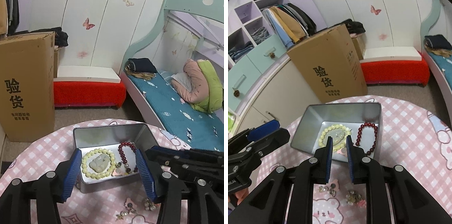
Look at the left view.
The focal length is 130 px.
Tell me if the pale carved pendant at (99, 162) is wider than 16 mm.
Yes.
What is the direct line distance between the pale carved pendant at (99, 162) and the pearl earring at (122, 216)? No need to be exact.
112 mm
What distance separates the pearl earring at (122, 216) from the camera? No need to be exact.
That's 167 mm.
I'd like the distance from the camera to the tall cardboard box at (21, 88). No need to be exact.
The tall cardboard box at (21, 88) sits about 604 mm away.
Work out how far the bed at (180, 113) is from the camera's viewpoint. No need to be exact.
I'd estimate 1025 mm.
